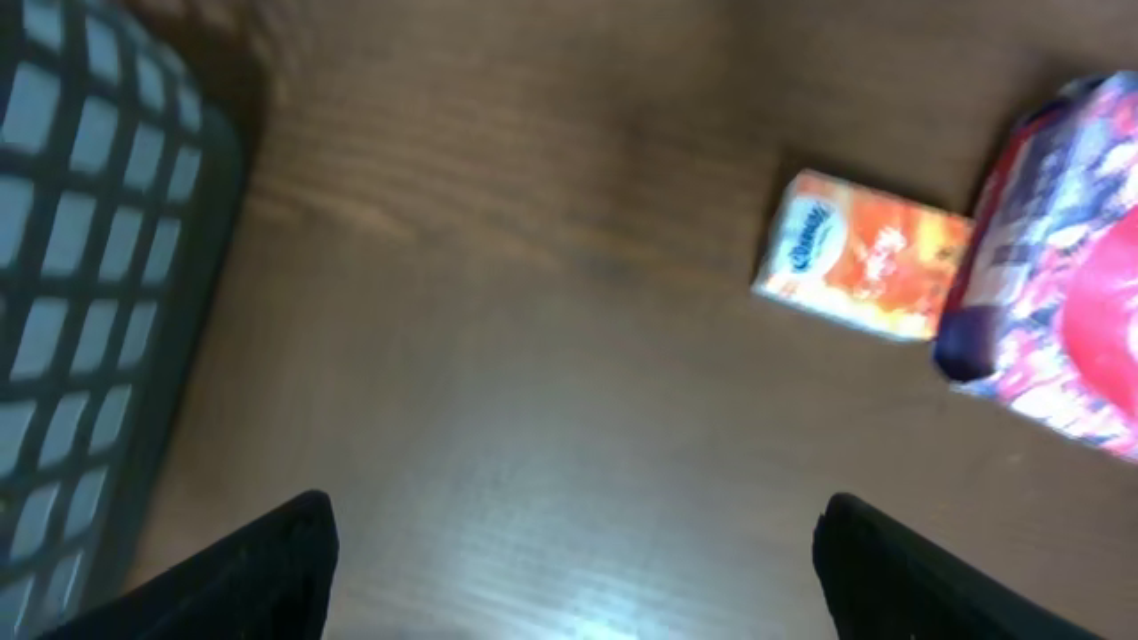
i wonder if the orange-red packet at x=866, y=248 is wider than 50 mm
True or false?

true

